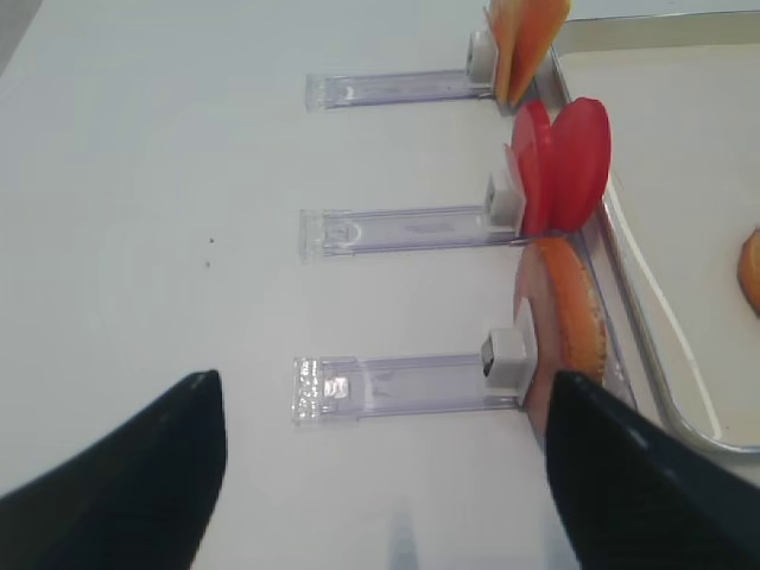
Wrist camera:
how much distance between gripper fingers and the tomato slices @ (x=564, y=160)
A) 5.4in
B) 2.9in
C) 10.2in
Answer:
C
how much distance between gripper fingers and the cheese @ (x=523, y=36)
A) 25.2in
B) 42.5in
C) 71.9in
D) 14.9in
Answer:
D
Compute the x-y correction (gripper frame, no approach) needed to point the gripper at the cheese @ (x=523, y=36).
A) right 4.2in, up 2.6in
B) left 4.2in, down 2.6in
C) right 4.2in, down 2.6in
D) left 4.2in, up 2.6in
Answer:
A
